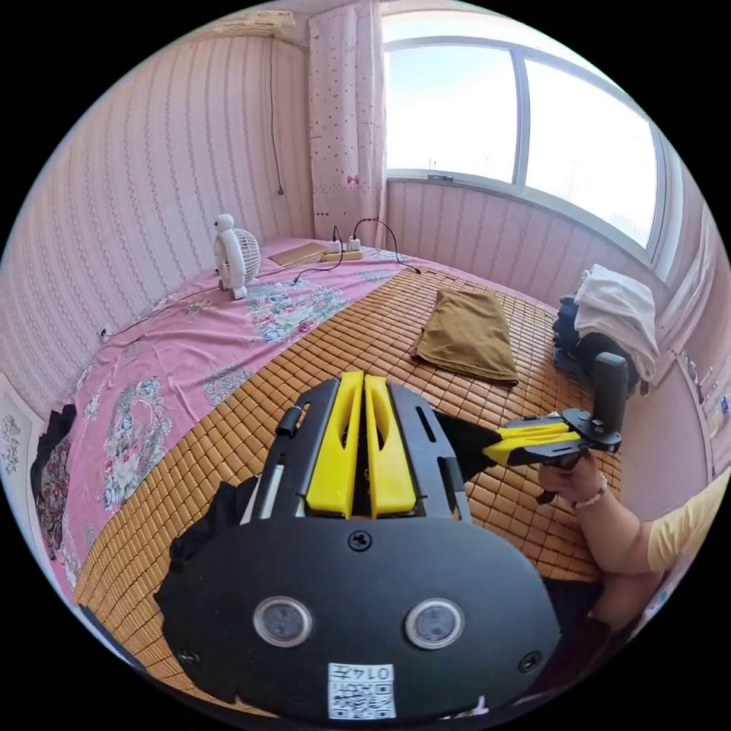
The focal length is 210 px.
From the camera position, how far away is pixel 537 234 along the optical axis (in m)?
0.981

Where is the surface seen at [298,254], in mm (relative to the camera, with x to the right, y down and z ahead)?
(-428, -741, 1174)

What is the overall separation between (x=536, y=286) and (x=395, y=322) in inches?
52.76

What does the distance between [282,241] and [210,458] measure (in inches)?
66.81

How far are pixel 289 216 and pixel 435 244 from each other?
4.378 feet

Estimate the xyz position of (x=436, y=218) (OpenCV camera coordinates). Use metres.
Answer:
(0.539, -1.217, 1.365)

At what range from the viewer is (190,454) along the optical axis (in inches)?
15.19

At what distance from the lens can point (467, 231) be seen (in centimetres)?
130.5

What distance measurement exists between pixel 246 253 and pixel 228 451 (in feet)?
2.638

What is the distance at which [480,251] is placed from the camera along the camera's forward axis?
4.385 ft

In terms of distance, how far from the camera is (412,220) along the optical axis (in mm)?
1482

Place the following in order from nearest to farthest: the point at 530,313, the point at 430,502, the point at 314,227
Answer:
the point at 430,502 < the point at 530,313 < the point at 314,227

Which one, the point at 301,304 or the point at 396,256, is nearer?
the point at 301,304

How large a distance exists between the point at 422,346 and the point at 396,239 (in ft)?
5.137

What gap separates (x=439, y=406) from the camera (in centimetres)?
46.9

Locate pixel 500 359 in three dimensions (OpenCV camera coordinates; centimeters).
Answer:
(37.4, -4.2, 53.5)

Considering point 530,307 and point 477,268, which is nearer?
point 530,307

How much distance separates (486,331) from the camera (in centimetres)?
60.7

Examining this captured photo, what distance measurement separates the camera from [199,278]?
3.658ft

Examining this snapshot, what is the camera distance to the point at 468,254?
1.411 metres

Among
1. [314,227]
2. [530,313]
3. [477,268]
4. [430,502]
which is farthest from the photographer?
[314,227]

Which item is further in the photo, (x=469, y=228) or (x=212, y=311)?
(x=469, y=228)

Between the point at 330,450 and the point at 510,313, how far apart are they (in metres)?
0.915
